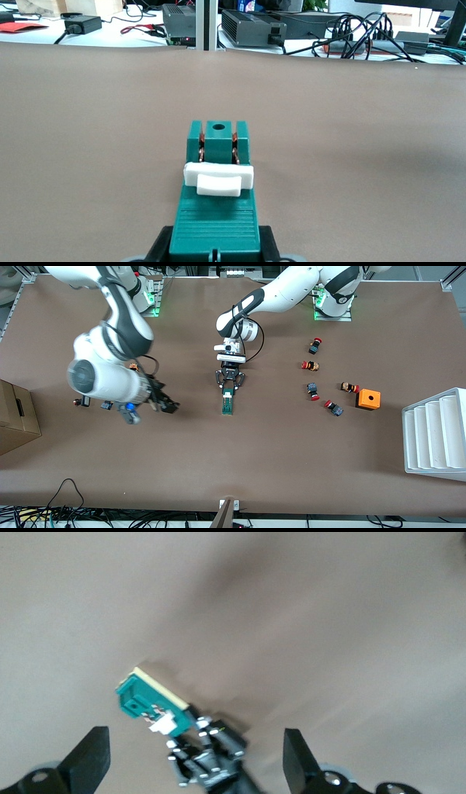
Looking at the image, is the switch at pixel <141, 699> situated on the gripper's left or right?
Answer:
Left
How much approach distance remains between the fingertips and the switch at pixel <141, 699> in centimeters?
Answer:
About 24.6 cm
